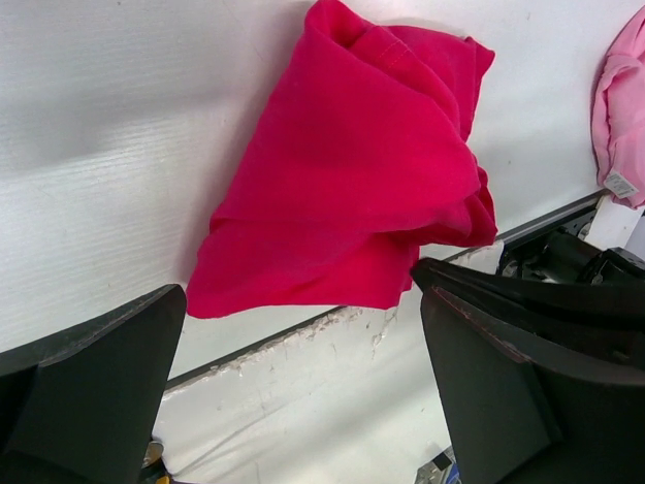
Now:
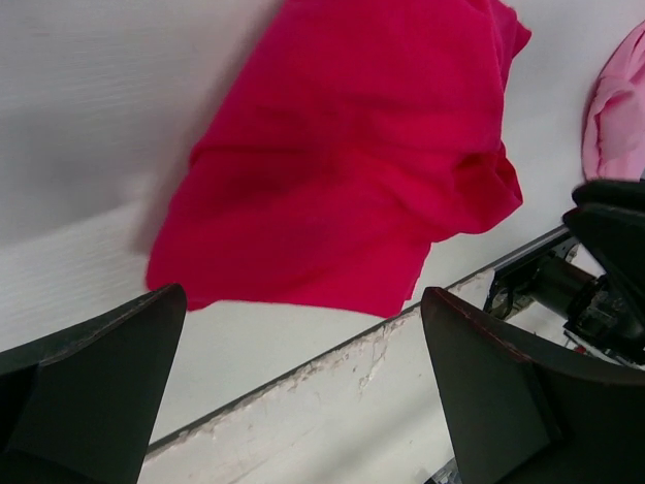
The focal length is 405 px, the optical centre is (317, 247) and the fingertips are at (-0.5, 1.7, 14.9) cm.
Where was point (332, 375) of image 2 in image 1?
[347, 328]
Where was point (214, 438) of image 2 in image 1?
[240, 375]
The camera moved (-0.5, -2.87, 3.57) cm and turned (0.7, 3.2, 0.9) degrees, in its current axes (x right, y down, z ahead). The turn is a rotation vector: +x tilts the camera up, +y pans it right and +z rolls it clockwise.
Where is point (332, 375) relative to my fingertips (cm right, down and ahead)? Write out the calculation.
Same point in image 1: (347, 328)
Lens distortion: small
Corrected for the turn = (347, 328) rotated by (-0.7, -3.2, -0.9) degrees = (326, 333)
Parallax in y = 333 - 375 = -42 px
Pixels from centre = 333 - 247 = 86 px
Depth = (focal length * move down - pixels from centre * move ahead) / parallax = (405 * (-2.87) - 86 * 3.57) / (-42) = (-1162.35 - 307.02) / (-42) = -1469.37 / (-42) = 35.0 cm
Right of the camera = (x - centre x) * depth / focal length = (332 - 317) * 35.0 / 405 = 1.3 cm
Down from the camera = (y - centre y) * depth / focal length = (375 - 247) * 35.0 / 405 = 11.1 cm
From the fingertips = (right, down, depth) - fingertips = (1.3, 11.1, 35.0) - (-0.5, 1.7, 14.9) = (1.8, 9.4, 20.1) cm
Is that point where the fingertips would close? no
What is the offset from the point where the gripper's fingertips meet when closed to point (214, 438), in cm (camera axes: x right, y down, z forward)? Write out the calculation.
Same point in image 1: (240, 375)
Lens distortion: small
Corrected for the turn = (240, 375) rotated by (-0.7, -3.2, -0.9) degrees = (218, 383)
Parallax in y = 383 - 438 = -55 px
Pixels from centre = 383 - 247 = 136 px
Depth = (focal length * move down - pixels from centre * move ahead) / parallax = (405 * (-2.87) - 136 * 3.57) / (-55) = (-1162.35 - 485.52) / (-55) = -1647.87 / (-55) = 30.0 cm
Right of the camera ≈ -7.8 cm
Down from the camera ≈ 14.3 cm
From the fingertips = (right, down, depth) - fingertips = (-7.8, 14.3, 30.0) - (-0.5, 1.7, 14.9) = (-7.3, 12.6, 15.1) cm
Is that point where the fingertips would close? no
